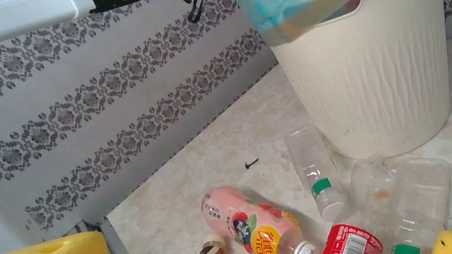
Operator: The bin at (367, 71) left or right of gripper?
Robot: right
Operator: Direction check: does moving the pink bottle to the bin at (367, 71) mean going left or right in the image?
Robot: right
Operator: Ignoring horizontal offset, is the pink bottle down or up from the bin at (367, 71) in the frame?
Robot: down
